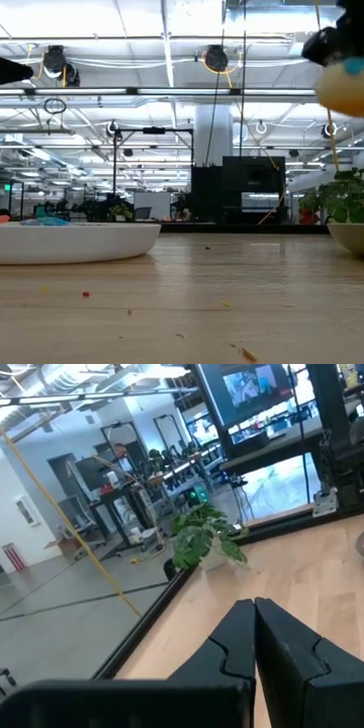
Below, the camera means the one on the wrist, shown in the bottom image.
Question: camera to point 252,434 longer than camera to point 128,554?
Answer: No

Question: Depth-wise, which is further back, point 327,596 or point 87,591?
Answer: Point 87,591

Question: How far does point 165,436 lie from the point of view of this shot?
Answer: Roughly 5.19 m

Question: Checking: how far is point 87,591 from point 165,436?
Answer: Roughly 2.67 m

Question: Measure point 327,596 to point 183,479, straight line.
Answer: Roughly 4.61 m

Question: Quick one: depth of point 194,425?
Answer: Roughly 5.01 m

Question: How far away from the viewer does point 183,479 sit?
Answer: Roughly 4.93 m

